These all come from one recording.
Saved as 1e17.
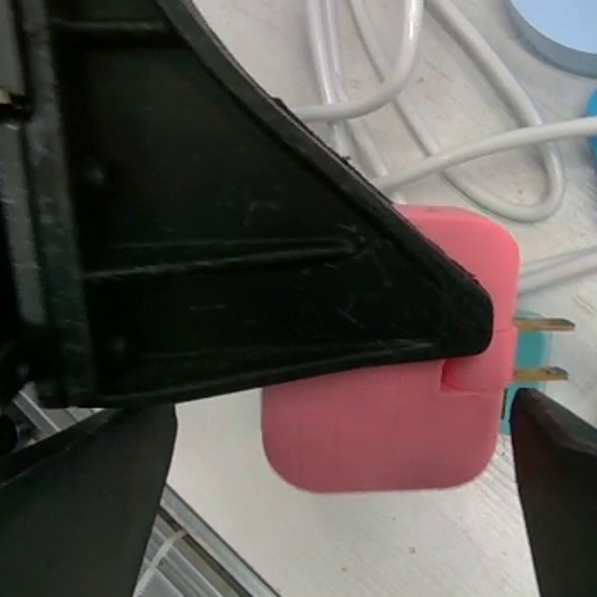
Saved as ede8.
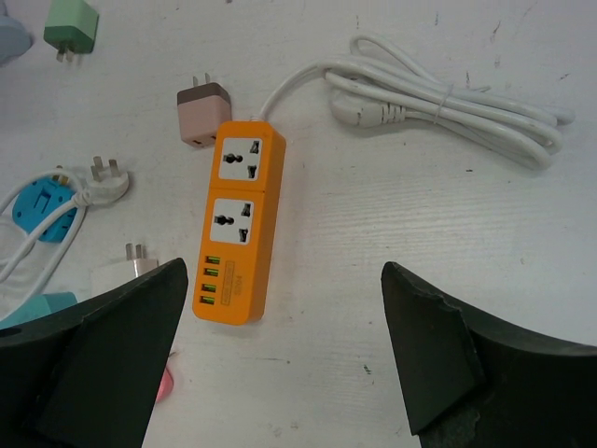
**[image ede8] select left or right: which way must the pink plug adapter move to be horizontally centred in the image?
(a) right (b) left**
a

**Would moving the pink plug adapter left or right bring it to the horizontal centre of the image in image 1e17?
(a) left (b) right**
a

